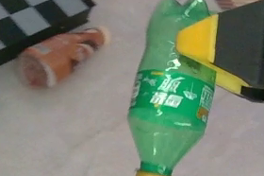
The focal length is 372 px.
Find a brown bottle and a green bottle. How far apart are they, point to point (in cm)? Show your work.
Brown bottle: at (56, 57), depth ≈ 49.2 cm
Green bottle: at (172, 99), depth ≈ 27.8 cm
Gap across the image ≈ 16.1 cm
Depth gap = 49.2 - 27.8 = 21.4 cm
Straight-line distance = sqrt(gap across the image^2 + depth gap^2) = sqrt(16.1^2 + 21.4^2) = 26.8 cm
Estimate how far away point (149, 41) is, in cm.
29.4
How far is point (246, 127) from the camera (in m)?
0.681
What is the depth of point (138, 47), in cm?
65.2
